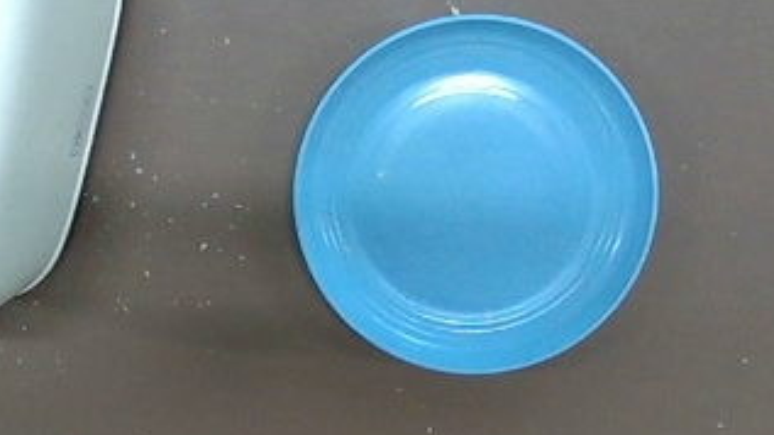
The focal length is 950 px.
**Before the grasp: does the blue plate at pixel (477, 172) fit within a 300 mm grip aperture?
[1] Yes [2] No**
[1]

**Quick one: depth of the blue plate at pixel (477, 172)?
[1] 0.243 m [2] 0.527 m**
[2]

